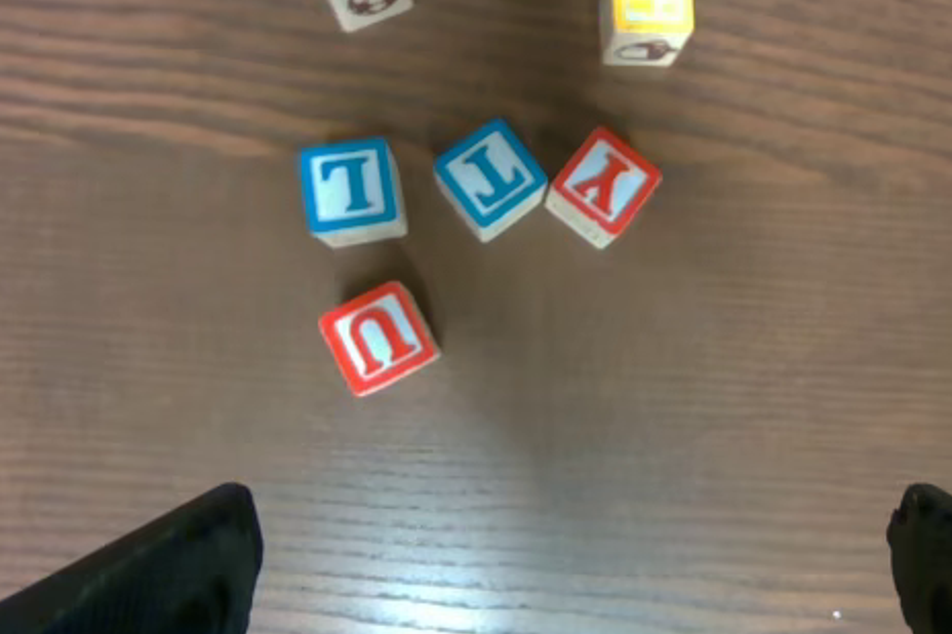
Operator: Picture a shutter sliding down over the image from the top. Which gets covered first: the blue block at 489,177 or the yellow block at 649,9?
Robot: the yellow block
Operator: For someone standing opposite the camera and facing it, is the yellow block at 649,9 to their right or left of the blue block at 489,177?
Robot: left
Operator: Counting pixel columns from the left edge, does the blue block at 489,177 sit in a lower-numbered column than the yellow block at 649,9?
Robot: yes
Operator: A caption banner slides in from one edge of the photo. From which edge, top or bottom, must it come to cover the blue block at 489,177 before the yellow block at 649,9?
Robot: bottom
